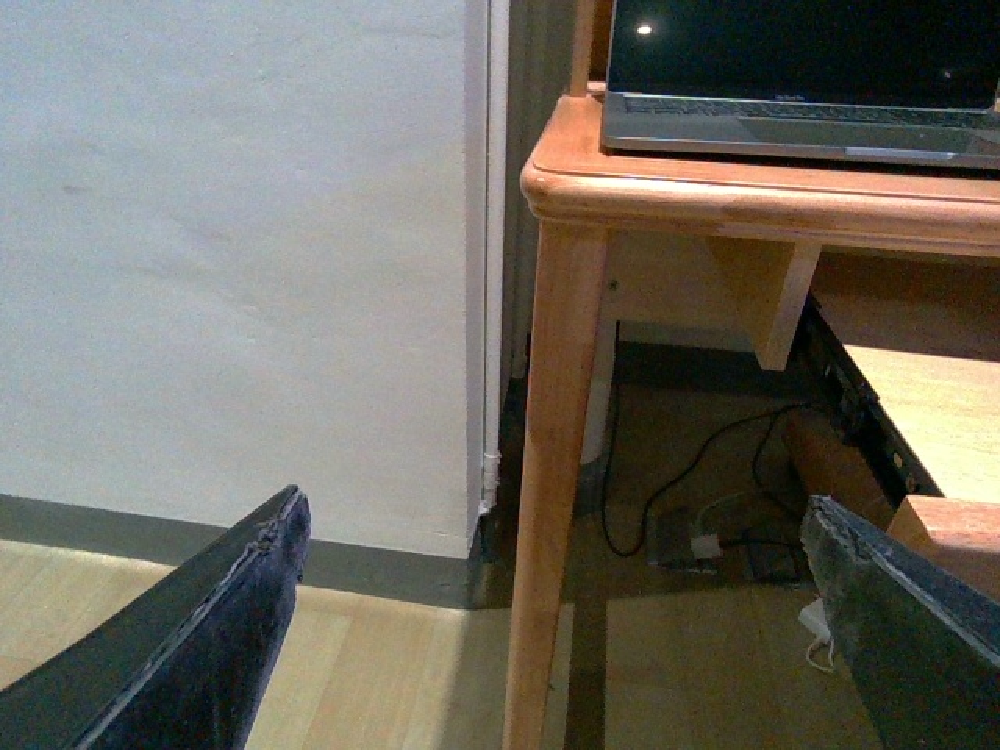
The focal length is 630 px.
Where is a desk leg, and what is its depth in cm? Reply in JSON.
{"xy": [571, 250], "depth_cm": 34.4}
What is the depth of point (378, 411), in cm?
80.2
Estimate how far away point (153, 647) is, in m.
0.065
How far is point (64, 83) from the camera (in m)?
0.625
